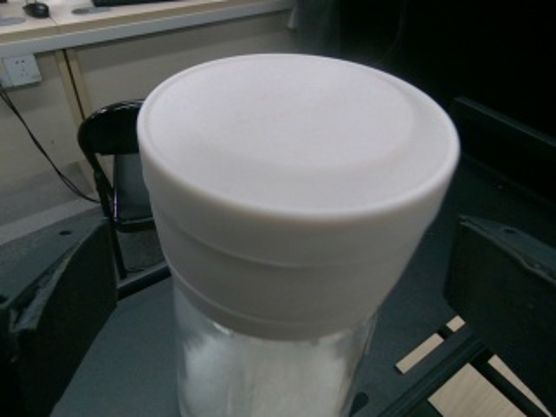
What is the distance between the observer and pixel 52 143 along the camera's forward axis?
1.851 m

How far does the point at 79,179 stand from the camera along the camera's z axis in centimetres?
194.3

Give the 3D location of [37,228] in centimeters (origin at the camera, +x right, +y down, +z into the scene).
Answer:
(-112.8, 9.4, 166.5)

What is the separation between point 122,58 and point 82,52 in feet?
0.646

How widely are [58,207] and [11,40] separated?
770 mm

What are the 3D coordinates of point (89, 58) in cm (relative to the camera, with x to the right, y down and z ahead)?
(-91.8, -73.3, 175.2)

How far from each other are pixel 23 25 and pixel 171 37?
0.691m

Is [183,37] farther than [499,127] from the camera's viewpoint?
Yes

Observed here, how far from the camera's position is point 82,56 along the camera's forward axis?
172.7 centimetres

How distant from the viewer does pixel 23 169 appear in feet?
5.976

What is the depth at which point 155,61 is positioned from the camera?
1977 millimetres

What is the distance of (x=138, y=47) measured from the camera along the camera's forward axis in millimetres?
1874

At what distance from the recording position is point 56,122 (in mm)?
1809

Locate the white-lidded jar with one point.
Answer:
[292,174]

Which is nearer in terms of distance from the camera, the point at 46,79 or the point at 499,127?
the point at 499,127

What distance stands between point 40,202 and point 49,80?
1.966 feet

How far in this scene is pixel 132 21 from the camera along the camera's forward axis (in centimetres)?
175.6
